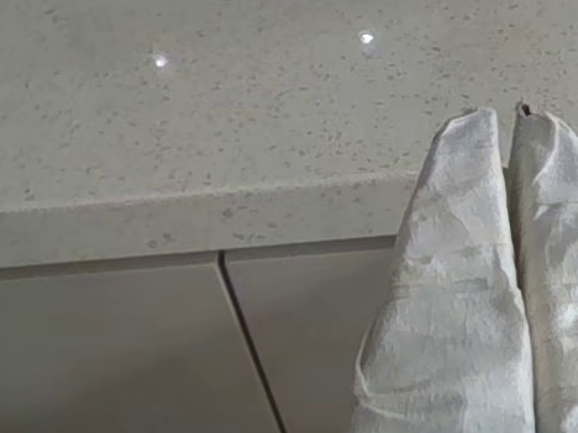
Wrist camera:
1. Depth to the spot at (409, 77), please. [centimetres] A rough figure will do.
37 cm.
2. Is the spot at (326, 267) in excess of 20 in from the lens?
No.
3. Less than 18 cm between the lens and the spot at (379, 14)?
No.
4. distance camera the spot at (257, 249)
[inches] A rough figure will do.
13 in.
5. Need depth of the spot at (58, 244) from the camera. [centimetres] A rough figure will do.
34 cm.
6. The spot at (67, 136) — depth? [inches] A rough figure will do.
15 in.
